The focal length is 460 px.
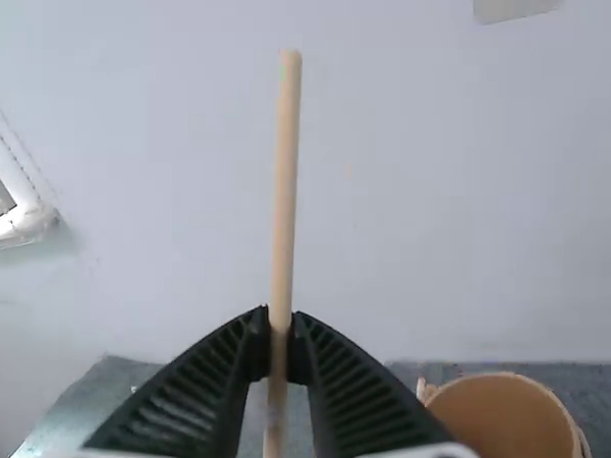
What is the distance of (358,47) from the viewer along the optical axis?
36.7 centimetres

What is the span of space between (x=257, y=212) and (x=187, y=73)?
0.154 metres

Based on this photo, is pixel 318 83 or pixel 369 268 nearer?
pixel 318 83

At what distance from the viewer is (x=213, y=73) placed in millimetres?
412

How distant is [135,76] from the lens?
0.435 meters

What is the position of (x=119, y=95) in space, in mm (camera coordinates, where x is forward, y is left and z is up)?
(451, 182, 131)

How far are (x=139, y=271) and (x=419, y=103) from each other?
1.338ft

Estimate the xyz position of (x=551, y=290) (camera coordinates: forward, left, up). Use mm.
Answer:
(451, -236, -59)

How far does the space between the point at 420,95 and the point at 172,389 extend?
33.8cm

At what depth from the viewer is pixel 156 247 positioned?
22.20 inches

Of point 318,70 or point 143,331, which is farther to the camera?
point 143,331

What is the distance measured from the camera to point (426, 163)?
408mm

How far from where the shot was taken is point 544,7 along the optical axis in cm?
32.1

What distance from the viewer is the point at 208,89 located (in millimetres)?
422

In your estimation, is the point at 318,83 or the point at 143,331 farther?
the point at 143,331

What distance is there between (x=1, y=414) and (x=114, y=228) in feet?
2.177

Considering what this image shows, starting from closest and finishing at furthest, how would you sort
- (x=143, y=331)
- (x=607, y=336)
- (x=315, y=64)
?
1. (x=315, y=64)
2. (x=607, y=336)
3. (x=143, y=331)

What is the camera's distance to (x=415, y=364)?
537mm

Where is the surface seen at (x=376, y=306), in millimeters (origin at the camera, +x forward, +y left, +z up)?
(524, -80, -88)

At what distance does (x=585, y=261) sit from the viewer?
1.386ft

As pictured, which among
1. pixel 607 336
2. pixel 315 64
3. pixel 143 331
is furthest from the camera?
pixel 143 331

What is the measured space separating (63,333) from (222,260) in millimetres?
345

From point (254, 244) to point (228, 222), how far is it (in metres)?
0.038
